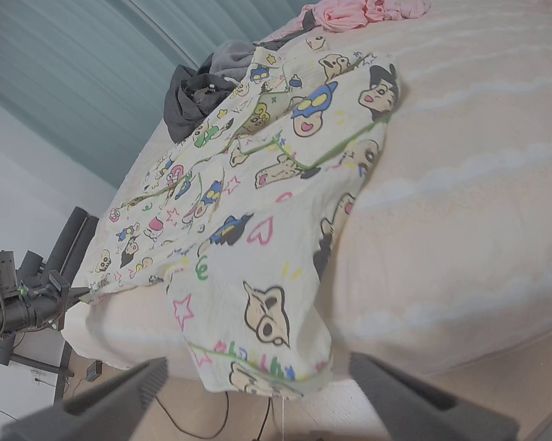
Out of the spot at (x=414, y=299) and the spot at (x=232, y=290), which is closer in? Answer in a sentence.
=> The closer one is the spot at (x=414, y=299).
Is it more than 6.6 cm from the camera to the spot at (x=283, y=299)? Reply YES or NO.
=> YES
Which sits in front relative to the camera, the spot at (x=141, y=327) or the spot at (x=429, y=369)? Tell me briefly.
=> Should be the spot at (x=429, y=369).
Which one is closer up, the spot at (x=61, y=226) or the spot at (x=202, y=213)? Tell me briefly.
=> the spot at (x=202, y=213)
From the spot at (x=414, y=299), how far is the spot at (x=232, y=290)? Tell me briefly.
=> Roughly 11.2 cm in a straight line.
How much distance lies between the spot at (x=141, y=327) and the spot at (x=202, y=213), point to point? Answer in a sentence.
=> I get 15.5 cm.
